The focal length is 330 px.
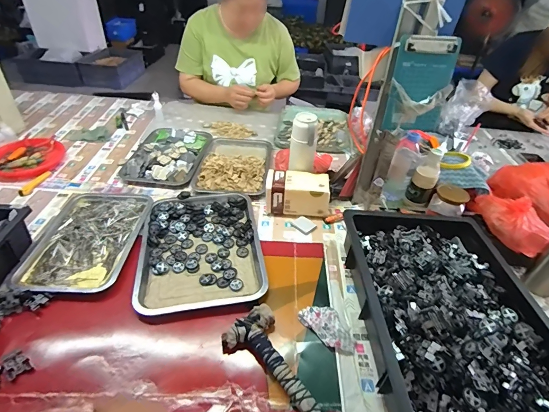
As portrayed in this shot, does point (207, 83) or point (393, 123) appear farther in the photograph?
point (207, 83)

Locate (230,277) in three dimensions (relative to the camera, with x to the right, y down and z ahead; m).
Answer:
(-0.093, 0.149, 0.690)

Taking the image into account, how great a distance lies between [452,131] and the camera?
1.206 m

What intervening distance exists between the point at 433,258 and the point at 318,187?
30.4cm

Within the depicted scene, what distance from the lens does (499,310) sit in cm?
59.1

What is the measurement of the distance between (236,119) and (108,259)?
0.833m

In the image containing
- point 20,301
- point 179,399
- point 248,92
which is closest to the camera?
point 179,399

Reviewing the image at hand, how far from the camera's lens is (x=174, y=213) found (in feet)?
2.726

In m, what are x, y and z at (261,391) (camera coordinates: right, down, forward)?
(-0.021, 0.295, 0.526)

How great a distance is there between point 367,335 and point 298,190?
14.28 inches

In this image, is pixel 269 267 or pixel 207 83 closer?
pixel 269 267

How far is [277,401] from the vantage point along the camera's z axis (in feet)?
1.695

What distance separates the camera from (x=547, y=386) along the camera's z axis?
0.514m

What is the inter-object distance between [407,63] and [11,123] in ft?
4.030

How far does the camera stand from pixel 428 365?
1.652ft

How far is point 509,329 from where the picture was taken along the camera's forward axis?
54.6 cm

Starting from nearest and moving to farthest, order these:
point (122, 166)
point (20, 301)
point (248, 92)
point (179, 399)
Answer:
1. point (179, 399)
2. point (20, 301)
3. point (122, 166)
4. point (248, 92)

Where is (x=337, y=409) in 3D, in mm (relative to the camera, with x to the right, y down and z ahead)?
(96, 310, 504)

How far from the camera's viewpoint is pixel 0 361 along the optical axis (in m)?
0.544

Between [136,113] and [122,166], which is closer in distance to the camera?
[122,166]

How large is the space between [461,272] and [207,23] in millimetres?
1220

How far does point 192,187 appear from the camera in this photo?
92.7 cm

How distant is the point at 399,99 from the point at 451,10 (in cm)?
17.3
